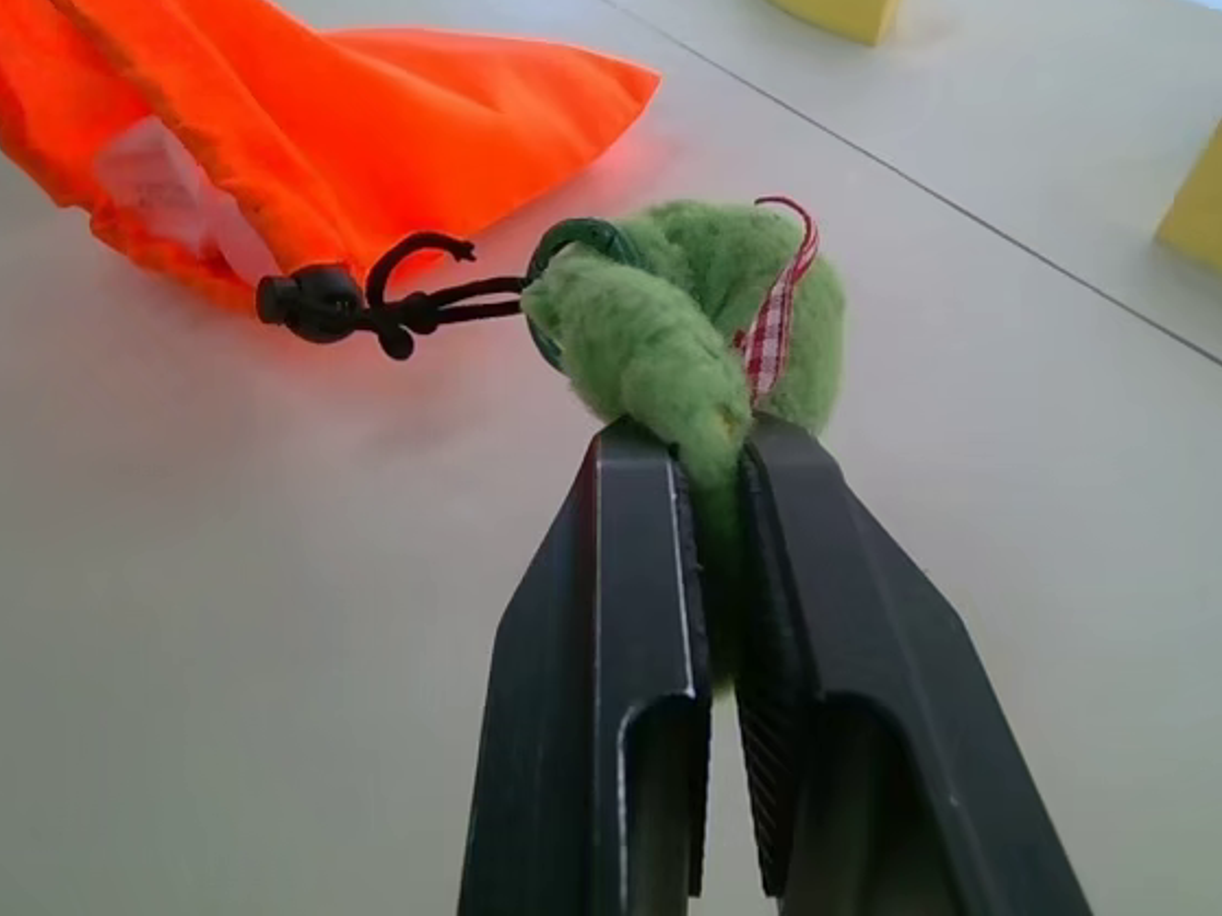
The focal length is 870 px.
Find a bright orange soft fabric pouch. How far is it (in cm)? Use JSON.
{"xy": [90, 31], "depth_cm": 18.8}
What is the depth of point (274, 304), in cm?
18.0
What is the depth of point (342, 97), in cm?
22.8
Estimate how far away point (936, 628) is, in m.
0.06
